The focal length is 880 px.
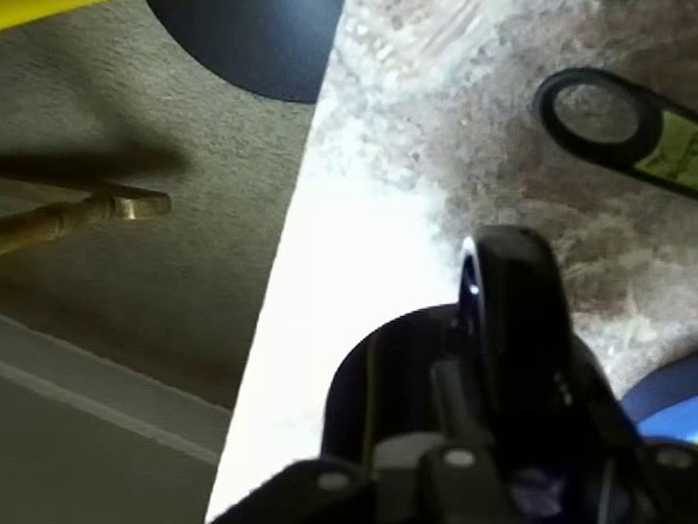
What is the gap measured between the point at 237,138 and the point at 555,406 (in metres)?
0.80

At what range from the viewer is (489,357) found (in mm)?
161

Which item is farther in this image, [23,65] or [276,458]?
[23,65]

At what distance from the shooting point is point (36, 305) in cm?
110.4

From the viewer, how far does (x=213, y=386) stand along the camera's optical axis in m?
1.08

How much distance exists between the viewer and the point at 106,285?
1.06 metres

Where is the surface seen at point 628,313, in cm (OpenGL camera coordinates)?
(9.3, -1.7, -29.1)

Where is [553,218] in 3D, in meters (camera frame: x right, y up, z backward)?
(0.065, 0.014, -0.285)

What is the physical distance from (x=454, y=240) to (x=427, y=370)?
0.385ft

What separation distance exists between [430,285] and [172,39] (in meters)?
0.65

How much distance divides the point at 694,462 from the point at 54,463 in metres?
0.93

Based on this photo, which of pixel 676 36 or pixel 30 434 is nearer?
pixel 676 36

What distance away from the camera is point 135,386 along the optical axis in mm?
1085

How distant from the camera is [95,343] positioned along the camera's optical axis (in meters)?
1.10

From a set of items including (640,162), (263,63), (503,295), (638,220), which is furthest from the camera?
(263,63)

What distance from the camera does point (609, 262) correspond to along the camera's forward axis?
0.29 metres

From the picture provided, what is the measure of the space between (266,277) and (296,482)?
34.58 inches

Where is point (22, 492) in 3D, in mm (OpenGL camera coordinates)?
(-340, -240, -902)

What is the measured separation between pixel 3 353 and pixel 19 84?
0.33m

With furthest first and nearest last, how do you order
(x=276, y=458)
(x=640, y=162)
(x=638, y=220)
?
(x=276, y=458)
(x=638, y=220)
(x=640, y=162)

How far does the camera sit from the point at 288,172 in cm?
92.7

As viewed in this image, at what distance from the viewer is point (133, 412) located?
104.6 centimetres
